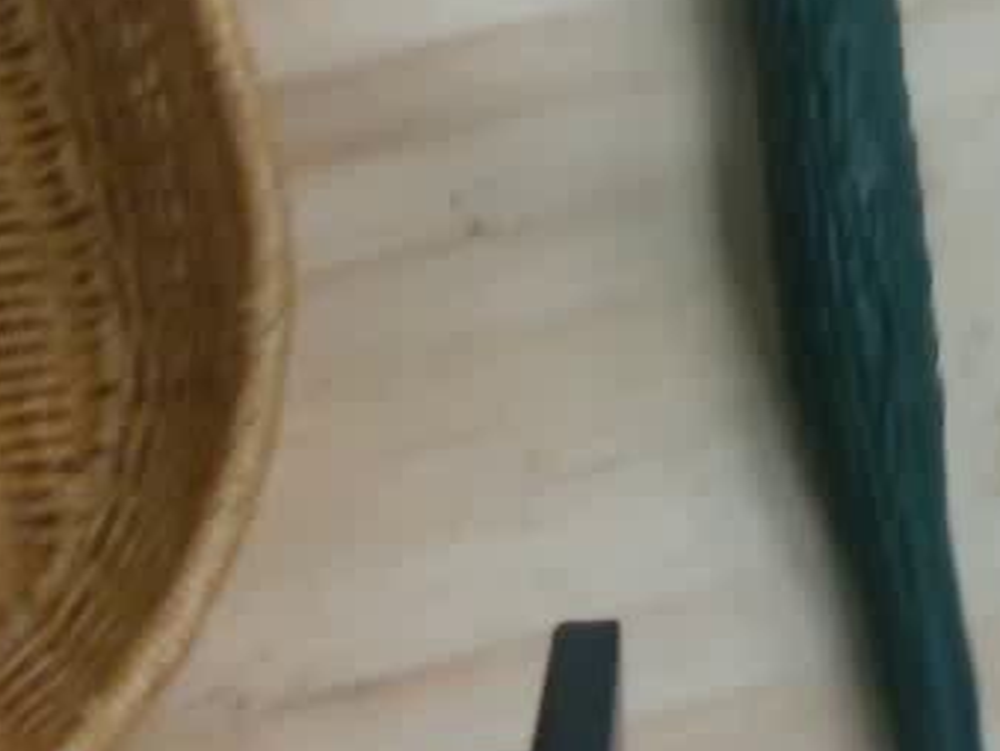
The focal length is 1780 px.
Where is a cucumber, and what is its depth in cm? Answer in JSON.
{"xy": [841, 175], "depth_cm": 39.8}
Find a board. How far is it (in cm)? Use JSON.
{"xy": [504, 238], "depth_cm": 42.3}
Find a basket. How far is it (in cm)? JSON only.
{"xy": [60, 385], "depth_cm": 40.4}
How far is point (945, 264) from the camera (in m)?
0.427
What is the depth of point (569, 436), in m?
0.413
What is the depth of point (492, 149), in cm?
42.8
